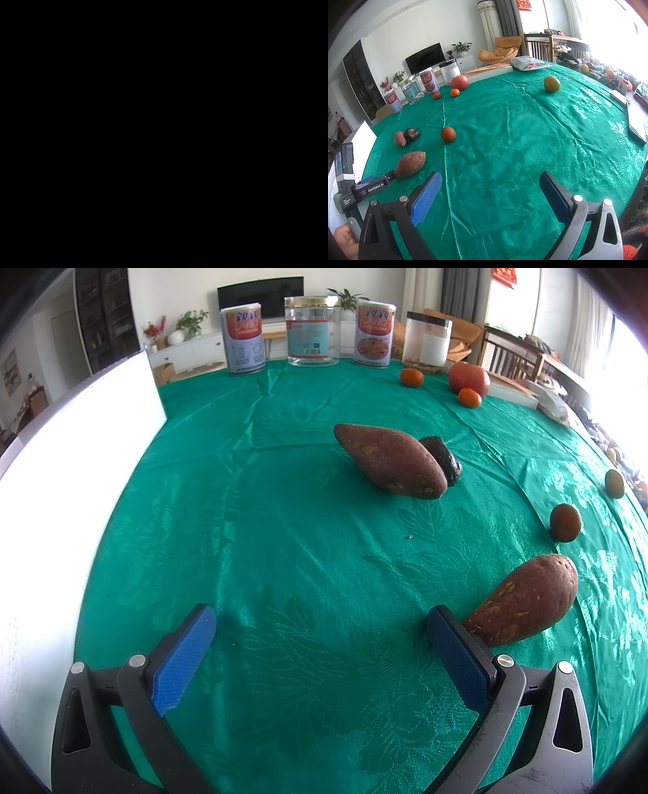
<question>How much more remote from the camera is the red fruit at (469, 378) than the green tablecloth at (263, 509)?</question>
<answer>0.111 m.</answer>
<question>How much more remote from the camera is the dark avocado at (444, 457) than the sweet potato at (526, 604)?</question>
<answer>0.063 m.</answer>
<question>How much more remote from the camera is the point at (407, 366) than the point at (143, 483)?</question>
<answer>0.191 m.</answer>
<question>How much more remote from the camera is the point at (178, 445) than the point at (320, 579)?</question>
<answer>0.078 m.</answer>
